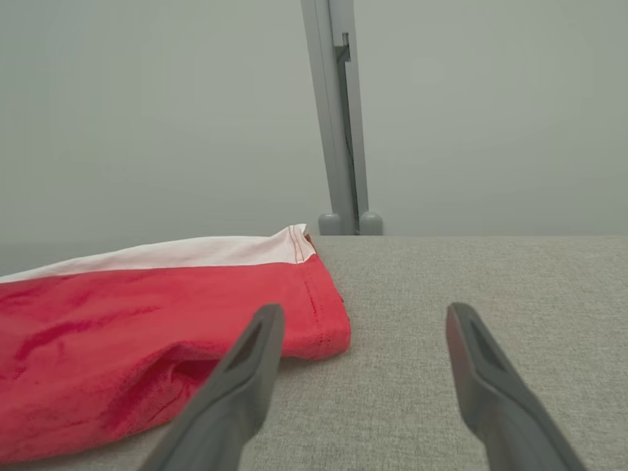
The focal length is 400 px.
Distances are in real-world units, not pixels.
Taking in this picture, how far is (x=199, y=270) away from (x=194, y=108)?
454mm

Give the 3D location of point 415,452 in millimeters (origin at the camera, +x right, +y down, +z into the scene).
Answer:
(43, 95, 163)

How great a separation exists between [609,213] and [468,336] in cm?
65.7

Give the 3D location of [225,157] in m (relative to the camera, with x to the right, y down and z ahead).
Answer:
(-0.147, -0.128, 0.711)

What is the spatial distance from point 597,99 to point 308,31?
403 mm

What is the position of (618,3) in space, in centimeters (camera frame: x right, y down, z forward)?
(36.5, -28.1, 46.7)

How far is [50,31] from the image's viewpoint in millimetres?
675

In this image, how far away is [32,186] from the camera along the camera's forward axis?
0.843 meters

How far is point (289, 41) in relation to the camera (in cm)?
59.7

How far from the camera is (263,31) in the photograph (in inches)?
23.60

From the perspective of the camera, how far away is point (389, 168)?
2.123ft

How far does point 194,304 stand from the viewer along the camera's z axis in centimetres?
26.7

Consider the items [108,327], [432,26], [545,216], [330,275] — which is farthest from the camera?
[545,216]

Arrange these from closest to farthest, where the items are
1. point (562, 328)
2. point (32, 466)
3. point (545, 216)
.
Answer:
point (32, 466), point (562, 328), point (545, 216)

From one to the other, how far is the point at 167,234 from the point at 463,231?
21.94 inches

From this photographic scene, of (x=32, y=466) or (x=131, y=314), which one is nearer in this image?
(x=32, y=466)

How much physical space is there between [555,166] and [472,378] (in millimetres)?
610

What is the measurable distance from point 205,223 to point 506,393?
0.759 meters

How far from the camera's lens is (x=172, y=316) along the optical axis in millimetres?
252

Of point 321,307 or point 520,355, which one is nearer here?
point 520,355

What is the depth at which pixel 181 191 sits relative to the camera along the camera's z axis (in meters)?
0.766

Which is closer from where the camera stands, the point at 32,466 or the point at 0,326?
the point at 32,466

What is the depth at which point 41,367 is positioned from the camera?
21.5 cm
